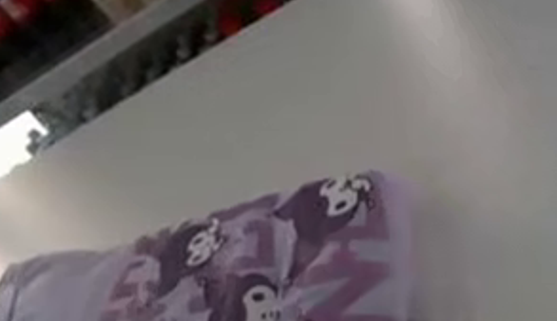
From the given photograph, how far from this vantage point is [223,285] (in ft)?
0.902

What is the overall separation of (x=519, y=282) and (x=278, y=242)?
10.3 cm

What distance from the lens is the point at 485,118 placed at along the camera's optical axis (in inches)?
11.55

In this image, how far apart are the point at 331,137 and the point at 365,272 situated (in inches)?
5.24

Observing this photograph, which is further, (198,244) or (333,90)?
(333,90)

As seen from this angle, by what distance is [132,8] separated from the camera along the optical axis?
3.632 ft

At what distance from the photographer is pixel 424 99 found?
33.2cm

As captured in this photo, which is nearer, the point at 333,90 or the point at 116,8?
the point at 333,90

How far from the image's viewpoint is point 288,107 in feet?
1.330

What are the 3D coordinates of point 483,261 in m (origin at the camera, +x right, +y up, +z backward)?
(0.079, -0.038, -0.235)

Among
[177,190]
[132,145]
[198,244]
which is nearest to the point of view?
[198,244]

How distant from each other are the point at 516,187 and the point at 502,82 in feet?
0.238

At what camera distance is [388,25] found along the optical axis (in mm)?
409

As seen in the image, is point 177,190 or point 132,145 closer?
point 177,190

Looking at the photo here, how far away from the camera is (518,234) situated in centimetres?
23.5

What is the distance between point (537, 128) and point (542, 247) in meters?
0.067

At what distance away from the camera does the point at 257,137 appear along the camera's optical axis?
39.9cm

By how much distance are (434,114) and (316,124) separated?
8.0cm

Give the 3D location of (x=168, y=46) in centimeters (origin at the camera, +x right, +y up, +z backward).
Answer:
(-23.3, 24.0, -138.1)

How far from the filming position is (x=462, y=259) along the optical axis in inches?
9.53

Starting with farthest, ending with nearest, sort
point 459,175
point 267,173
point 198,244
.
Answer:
point 267,173 > point 198,244 > point 459,175

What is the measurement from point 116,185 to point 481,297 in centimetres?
31.4

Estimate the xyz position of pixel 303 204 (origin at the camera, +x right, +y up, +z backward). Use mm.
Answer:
(11, -20, -278)
